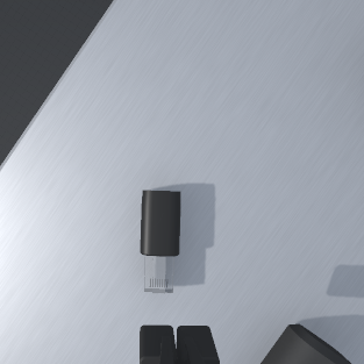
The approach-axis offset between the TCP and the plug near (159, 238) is 4.2 centimetres.
